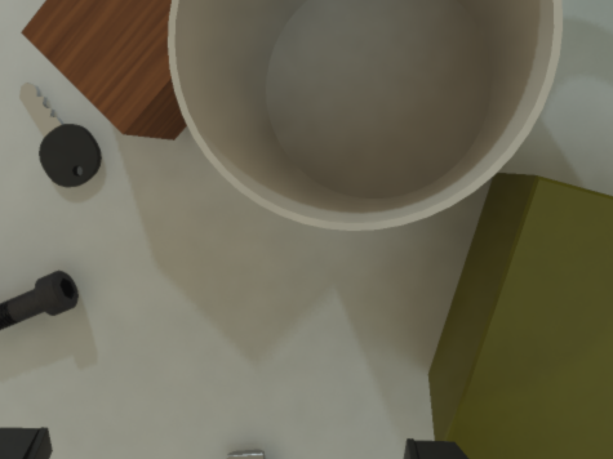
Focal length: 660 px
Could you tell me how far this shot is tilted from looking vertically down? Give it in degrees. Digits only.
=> 10
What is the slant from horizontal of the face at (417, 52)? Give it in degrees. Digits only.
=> 0
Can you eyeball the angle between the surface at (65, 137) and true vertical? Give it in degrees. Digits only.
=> 90
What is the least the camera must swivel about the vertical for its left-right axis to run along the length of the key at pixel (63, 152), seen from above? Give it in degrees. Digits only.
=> 57
